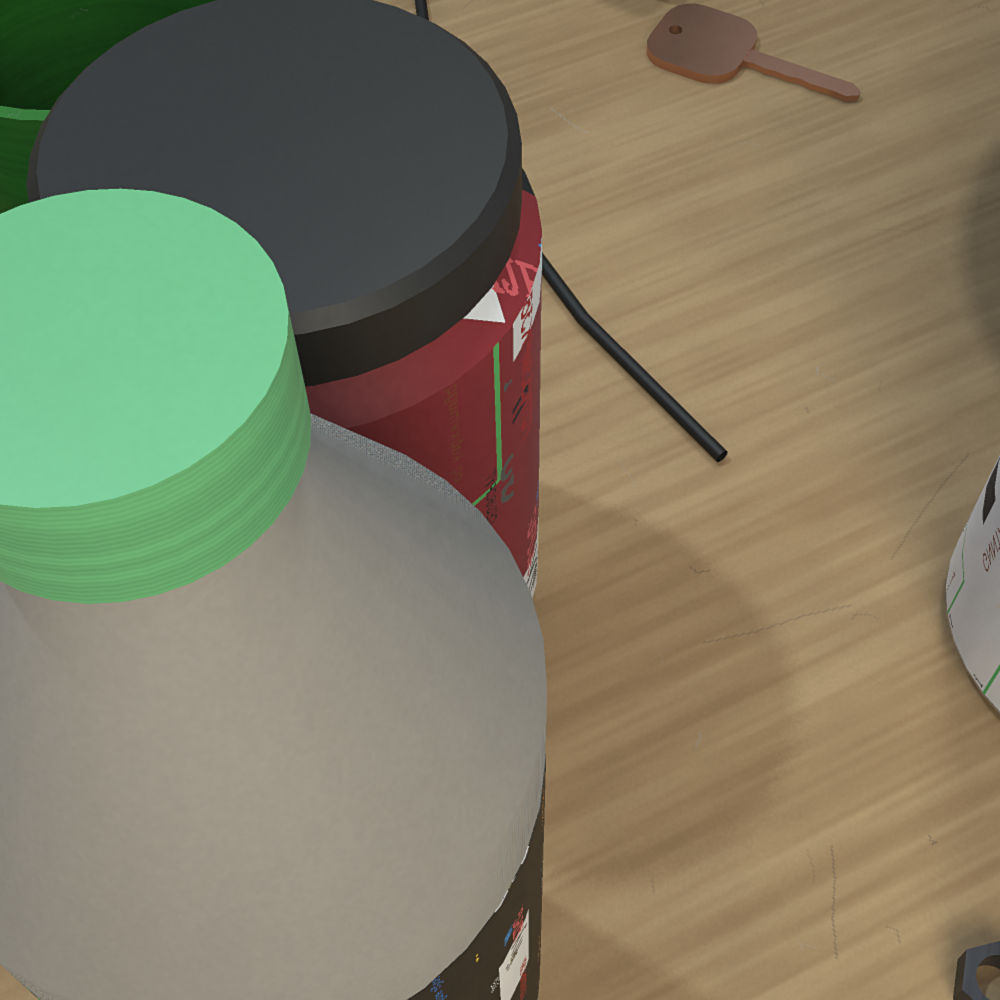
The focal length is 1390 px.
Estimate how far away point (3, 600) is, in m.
0.114
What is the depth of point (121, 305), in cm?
10.3
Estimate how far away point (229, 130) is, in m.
0.202
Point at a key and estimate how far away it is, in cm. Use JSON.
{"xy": [726, 50], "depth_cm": 39.5}
